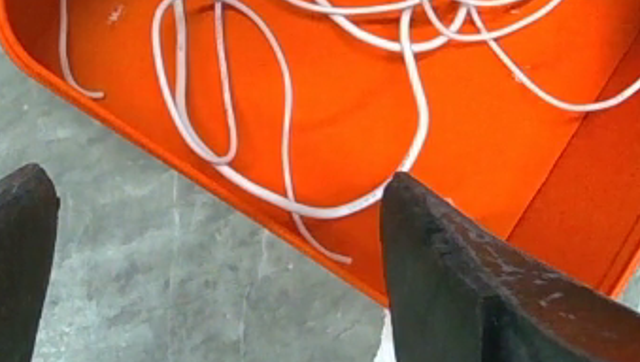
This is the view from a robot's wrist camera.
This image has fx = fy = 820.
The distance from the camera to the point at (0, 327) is 11.6 centimetres.
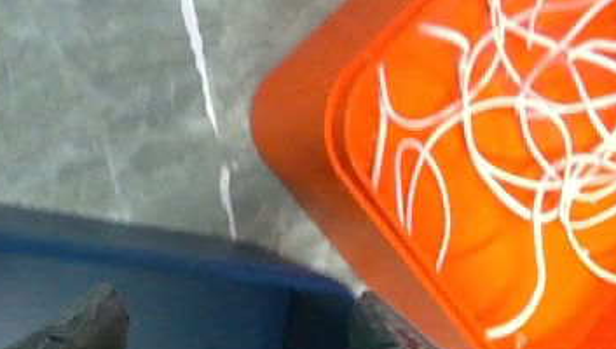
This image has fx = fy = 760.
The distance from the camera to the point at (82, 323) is 11.5 centimetres.
